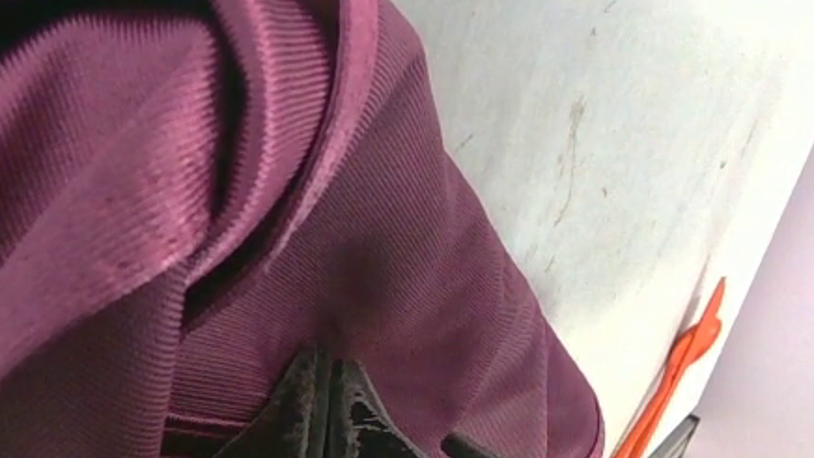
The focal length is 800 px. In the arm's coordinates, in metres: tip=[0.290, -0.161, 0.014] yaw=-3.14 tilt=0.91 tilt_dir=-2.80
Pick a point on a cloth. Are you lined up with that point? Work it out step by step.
Cloth: pixel (79, 180)
Where the gripper would land, going straight down: (292, 353)
Offset right in the image ~ -0.048 m
Offset up in the image ~ 0.064 m
Image right, in the arm's axes = (cos(yaw), sin(yaw)) = (cos(-3.14), sin(-3.14)) = (-1.000, -0.002)
Image up, in the arm's axes = (-sin(yaw), cos(yaw)) = (0.002, -1.000)
Move = offset right * image right + offset up * image up = -0.048 * (-1.000, -0.002) + 0.064 * (0.002, -1.000) = (0.048, -0.064) m
New position = tip + move = (0.290, -0.161) + (0.048, -0.064) = (0.338, -0.225) m
Length of the move = sqrt(0.048**2 + (-0.064)**2) = 0.080 m
Lined up (within 0.02 m)? 0.080 >= 0.02, so no
